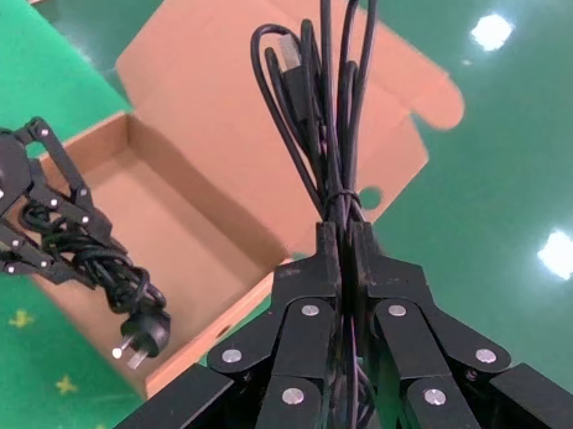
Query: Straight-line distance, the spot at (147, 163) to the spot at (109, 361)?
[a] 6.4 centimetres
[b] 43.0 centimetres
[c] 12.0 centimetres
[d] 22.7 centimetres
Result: d
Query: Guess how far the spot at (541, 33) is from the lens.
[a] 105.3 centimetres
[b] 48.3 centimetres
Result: a
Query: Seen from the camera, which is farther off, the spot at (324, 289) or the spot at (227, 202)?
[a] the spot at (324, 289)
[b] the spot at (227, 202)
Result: b
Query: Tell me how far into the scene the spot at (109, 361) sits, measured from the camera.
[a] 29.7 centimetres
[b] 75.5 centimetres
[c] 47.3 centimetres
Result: c
